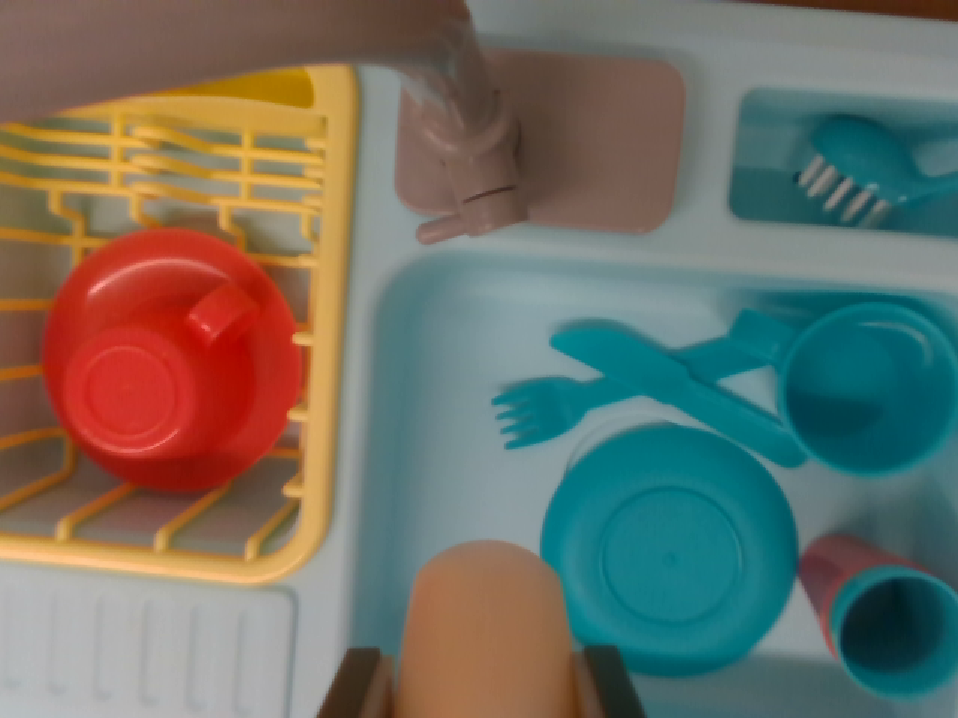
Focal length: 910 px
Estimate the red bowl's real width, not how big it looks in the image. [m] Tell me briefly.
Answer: Just about 0.098 metres.
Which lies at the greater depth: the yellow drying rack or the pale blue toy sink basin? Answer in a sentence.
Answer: The pale blue toy sink basin is further away.
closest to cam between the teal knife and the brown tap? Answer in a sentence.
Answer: The closer one is the brown tap.
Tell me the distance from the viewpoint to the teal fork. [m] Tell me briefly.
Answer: 0.355 metres.
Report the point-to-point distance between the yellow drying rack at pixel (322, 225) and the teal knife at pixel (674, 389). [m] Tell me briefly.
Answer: Just about 0.148 metres.
